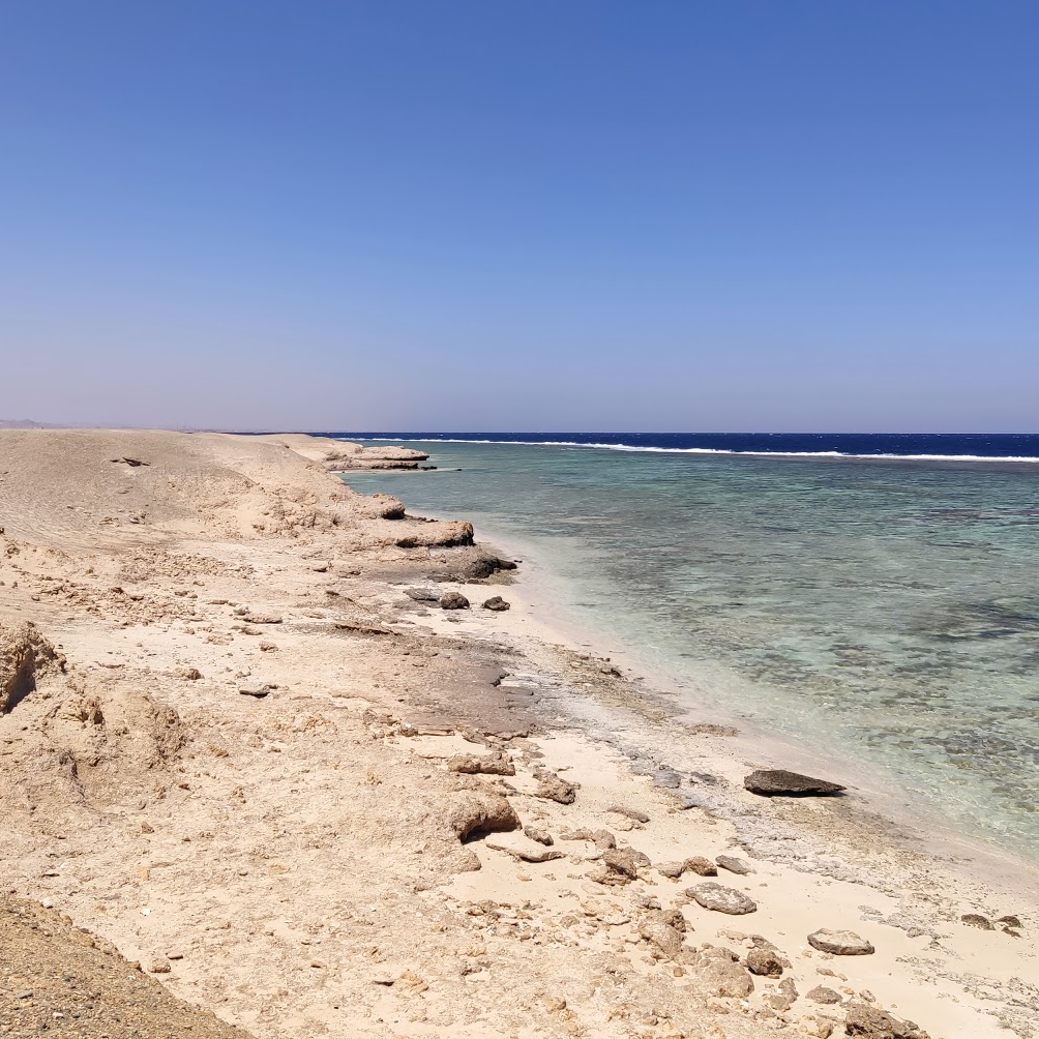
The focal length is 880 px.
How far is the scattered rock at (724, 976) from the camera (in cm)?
454.7
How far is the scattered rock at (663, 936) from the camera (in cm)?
486.3
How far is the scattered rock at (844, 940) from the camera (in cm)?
501.6
